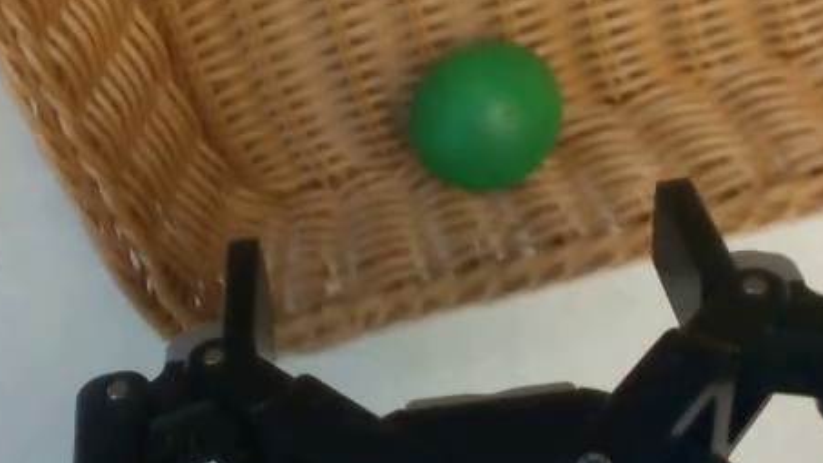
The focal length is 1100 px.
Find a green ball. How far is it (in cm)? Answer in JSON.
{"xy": [489, 104], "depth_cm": 30.8}
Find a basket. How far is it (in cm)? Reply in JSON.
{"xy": [209, 80], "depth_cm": 34.5}
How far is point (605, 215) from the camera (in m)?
0.32
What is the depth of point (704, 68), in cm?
33.6
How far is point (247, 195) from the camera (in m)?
0.37
